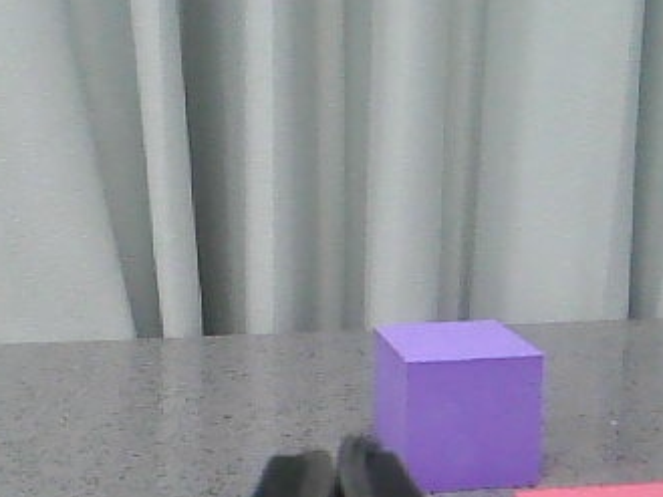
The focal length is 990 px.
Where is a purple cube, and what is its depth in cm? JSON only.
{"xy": [460, 383], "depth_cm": 41.6}
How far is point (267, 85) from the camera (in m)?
0.652
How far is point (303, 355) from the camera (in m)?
0.631
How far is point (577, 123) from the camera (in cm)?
68.4
